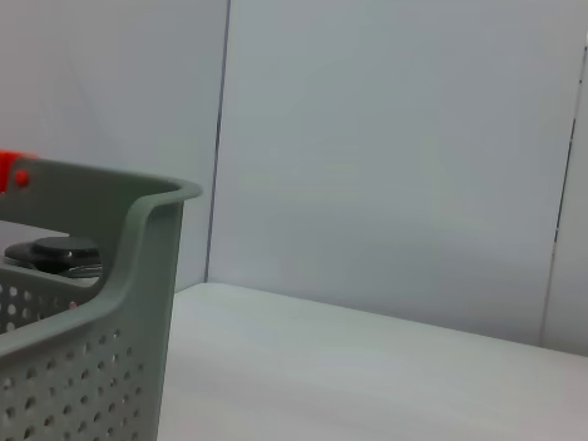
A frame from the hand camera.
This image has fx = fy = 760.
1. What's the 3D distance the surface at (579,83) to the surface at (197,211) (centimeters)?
42.9cm
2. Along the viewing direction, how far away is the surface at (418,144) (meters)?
0.828m
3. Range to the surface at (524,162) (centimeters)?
80.1cm
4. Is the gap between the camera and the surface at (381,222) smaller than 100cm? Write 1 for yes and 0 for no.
1
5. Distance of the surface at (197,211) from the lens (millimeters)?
879mm
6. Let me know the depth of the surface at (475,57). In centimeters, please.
79.7cm
